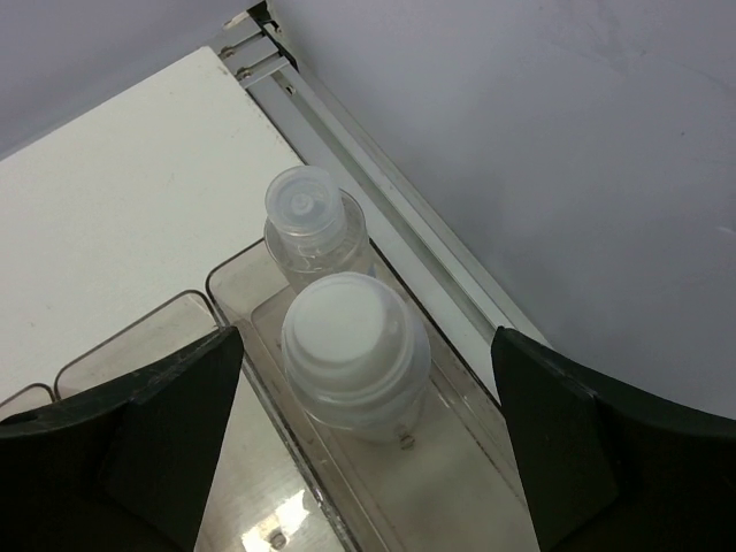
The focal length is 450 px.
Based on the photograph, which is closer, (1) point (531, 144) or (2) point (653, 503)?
(2) point (653, 503)

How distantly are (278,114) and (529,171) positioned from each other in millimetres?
207

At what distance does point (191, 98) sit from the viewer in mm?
338

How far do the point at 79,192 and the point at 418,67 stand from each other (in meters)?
0.245

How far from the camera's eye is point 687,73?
5.00 inches

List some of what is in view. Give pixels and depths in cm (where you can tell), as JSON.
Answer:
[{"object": "clear organizer", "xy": [453, 484]}, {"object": "metal rail", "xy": [345, 138], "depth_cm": 33.8}]

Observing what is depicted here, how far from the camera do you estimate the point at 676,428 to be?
6.4 cm

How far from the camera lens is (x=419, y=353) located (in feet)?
0.373

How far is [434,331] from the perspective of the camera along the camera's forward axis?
0.258 m

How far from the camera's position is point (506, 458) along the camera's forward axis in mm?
227

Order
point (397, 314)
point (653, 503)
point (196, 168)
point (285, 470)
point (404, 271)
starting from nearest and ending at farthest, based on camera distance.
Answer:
point (653, 503) → point (397, 314) → point (285, 470) → point (404, 271) → point (196, 168)

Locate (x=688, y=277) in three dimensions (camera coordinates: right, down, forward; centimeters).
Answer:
(12.1, 0.1, 16.7)

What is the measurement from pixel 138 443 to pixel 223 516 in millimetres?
173

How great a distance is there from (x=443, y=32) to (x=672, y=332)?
168 millimetres

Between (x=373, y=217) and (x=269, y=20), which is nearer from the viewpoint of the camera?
(x=373, y=217)

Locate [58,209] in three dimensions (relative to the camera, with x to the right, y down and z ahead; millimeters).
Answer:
(-212, -45, 311)

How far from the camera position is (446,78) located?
229 millimetres

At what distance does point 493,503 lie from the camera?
0.220 meters
